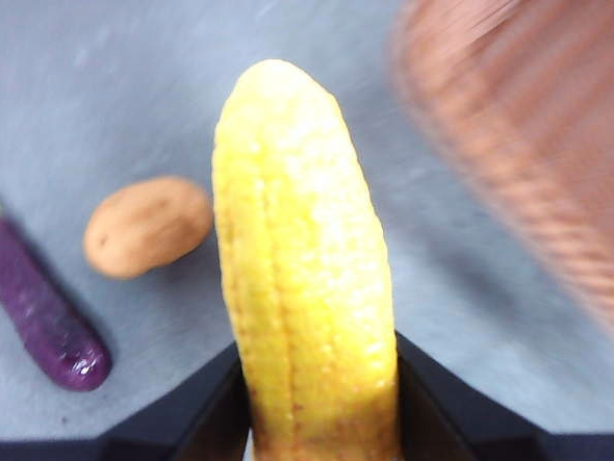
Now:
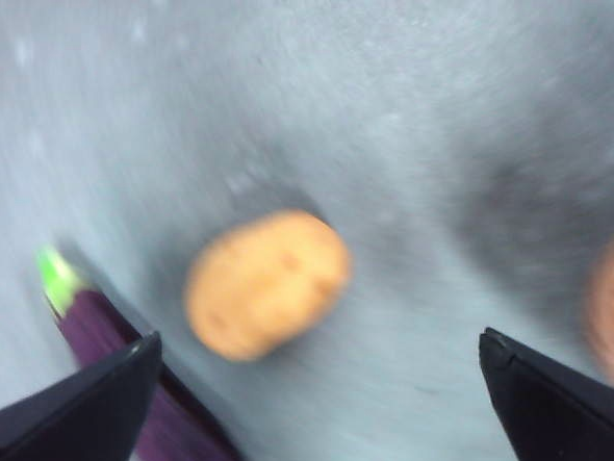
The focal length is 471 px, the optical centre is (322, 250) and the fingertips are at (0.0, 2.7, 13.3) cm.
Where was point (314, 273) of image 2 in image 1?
[181, 211]
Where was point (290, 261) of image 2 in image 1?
[165, 202]
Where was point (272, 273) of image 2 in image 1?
[149, 208]
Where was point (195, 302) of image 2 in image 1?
[90, 234]
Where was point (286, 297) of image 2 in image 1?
[157, 225]
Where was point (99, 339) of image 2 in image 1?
[8, 257]
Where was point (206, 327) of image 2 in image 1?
[94, 250]
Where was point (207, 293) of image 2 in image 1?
[100, 223]
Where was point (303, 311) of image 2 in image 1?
[169, 238]
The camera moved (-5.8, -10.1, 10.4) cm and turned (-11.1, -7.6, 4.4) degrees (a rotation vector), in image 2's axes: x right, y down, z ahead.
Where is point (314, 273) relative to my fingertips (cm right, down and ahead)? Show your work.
In image 1: (181, 211)
Lens distortion: small
Without the rotation = (181, 211) rotated by (11.1, 7.6, -4.4) degrees = (237, 128)
Disparity in y = 128 - 273 = -145 px
Pixels from centre = 128 - 250 = -122 px
Depth = (focal length * move down - pixels from centre * move ahead) / disparity = (471 * (-10.1) - (-122) * 10.4) / (-145) = (-4757.1 - (-1268.8)) / (-145) = -3488.3 / (-145) = 24.1 cm
Right of the camera = (x - centre x) * depth / focal length = (314 - 322) * 24.1 / 471 = -0.4 cm
Down from the camera = (y - centre y) * depth / focal length = (273 - 250) * 24.1 / 471 = 1.2 cm
From the fingertips = (right, down, depth) - fingertips = (-0.4, 1.2, 24.1) - (0.0, 2.7, 13.3) = (-0.4, -1.5, 10.8) cm
Between the fingers? no
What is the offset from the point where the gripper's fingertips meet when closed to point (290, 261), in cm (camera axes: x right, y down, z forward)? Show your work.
In image 1: (165, 202)
Lens distortion: small
Without the rotation = (165, 202) rotated by (11.1, 7.6, -4.4) degrees = (221, 120)
Disparity in y = 120 - 261 = -141 px
Pixels from centre = 120 - 250 = -130 px
Depth = (focal length * move down - pixels from centre * move ahead) / disparity = (471 * (-10.1) - (-130) * 10.4) / (-141) = (-4757.1 - (-1352)) / (-141) = -3405.1 / (-141) = 24.1 cm
Right of the camera = (x - centre x) * depth / focal length = (290 - 322) * 24.1 / 471 = -1.6 cm
Down from the camera = (y - centre y) * depth / focal length = (261 - 250) * 24.1 / 471 = 0.6 cm
From the fingertips = (right, down, depth) - fingertips = (-1.6, 0.6, 24.1) - (0.0, 2.7, 13.3) = (-1.6, -2.1, 10.8) cm
Between the fingers? no
